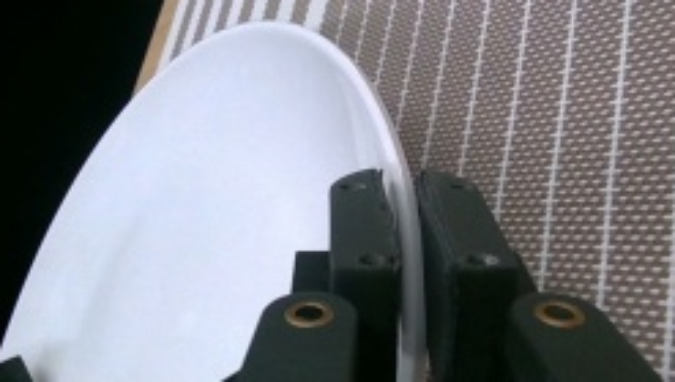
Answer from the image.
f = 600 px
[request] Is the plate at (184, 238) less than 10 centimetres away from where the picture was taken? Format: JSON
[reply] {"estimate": false}
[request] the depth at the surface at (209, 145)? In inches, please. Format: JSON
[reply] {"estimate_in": 8.3}
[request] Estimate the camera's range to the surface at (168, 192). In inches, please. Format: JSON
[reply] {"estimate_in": 8.8}
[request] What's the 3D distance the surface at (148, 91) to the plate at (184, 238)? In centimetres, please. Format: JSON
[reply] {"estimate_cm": 5.5}
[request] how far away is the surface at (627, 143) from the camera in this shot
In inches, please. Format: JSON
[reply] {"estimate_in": 4.6}
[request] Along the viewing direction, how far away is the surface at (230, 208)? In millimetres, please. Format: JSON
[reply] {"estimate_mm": 205}
